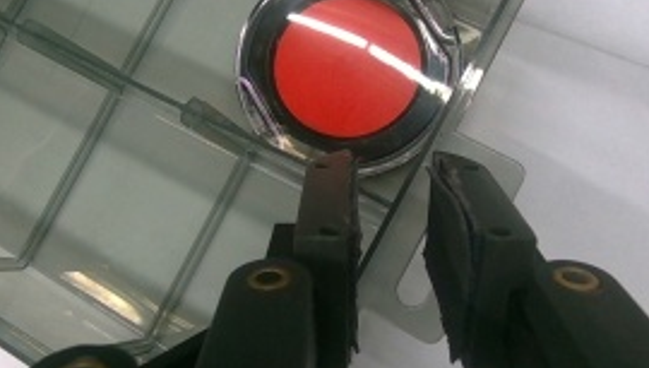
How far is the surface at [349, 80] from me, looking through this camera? 13.8 centimeters
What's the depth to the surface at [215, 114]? 15.5 centimeters
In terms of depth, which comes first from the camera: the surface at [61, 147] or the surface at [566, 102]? the surface at [566, 102]
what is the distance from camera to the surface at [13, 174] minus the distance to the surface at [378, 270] 3.2 centimeters
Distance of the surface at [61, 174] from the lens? 16.3 centimeters
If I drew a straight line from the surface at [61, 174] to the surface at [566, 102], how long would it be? 14.9 centimeters
